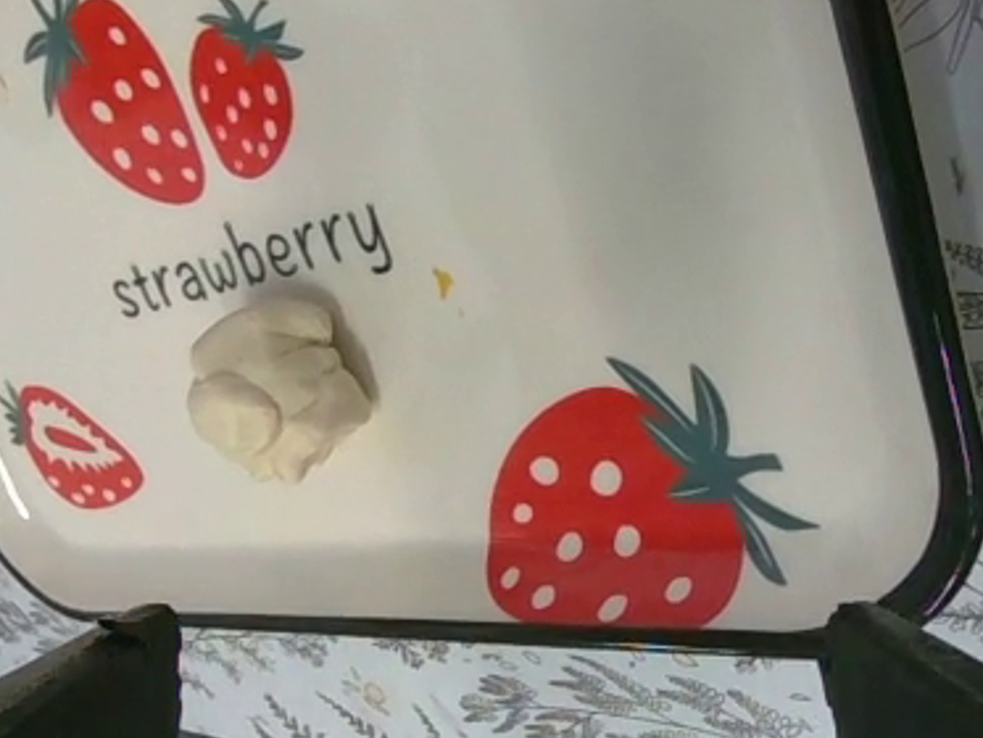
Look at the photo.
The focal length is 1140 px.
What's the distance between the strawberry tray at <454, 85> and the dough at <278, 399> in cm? 8.5
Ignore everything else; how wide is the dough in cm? 4.0
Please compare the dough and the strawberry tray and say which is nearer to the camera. strawberry tray
